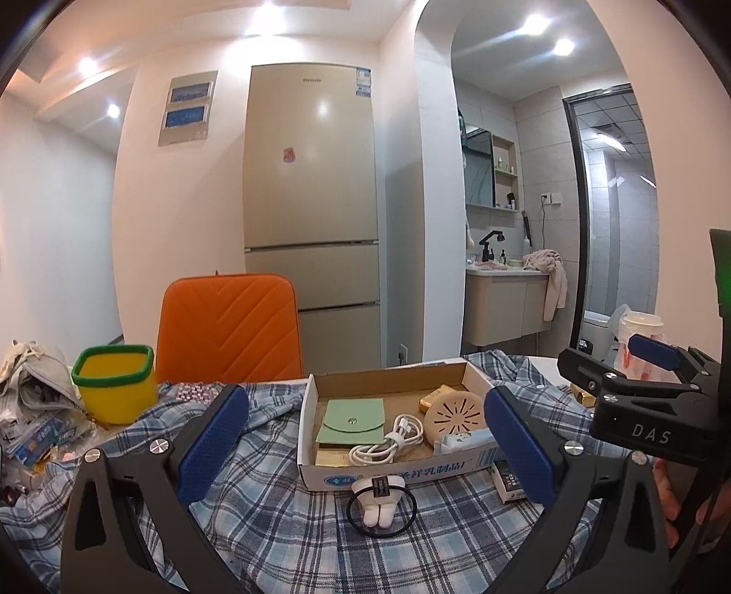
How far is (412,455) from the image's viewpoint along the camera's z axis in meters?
0.276

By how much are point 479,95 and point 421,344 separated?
1.983 meters

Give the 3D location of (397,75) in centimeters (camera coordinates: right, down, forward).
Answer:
(19.2, -131.8, 120.4)

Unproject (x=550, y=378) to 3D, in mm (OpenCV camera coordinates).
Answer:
(340, 133, 418)

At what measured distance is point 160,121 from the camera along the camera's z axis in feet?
3.452

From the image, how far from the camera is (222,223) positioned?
1326 millimetres

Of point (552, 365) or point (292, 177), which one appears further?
point (292, 177)

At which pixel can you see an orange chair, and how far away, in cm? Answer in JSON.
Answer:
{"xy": [228, 326], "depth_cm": 52.6}

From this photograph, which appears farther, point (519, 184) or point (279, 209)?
point (519, 184)

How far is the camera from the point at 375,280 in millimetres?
1113

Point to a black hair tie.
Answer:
(379, 500)

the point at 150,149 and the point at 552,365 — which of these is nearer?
the point at 552,365

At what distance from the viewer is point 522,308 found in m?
1.502

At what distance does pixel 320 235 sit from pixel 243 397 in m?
0.962

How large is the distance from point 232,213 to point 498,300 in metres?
1.515

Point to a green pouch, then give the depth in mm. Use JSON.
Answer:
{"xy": [354, 420], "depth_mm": 296}

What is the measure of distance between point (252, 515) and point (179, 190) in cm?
159.5

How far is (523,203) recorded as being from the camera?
1.887 metres

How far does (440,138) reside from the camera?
115.6 cm

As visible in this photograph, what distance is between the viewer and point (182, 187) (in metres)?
1.208

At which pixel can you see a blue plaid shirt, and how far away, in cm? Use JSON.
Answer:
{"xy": [256, 493], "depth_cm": 21.4}

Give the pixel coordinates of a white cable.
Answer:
[388,441]

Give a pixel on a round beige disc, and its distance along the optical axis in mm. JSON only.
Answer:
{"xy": [454, 413], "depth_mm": 301}
